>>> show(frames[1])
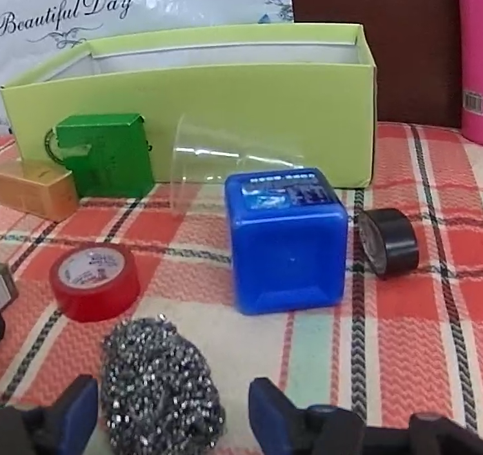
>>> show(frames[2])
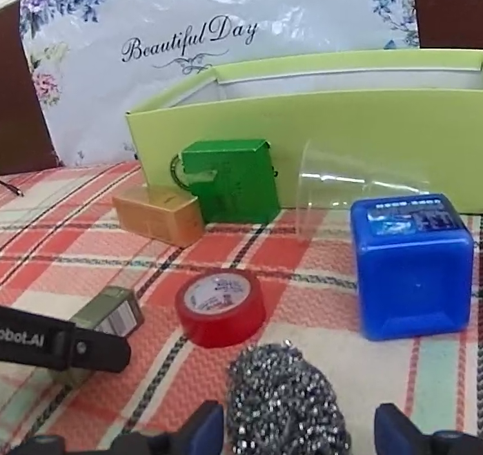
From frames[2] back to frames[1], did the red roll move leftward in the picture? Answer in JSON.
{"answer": "yes"}
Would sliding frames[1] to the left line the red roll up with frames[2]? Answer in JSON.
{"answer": "no"}
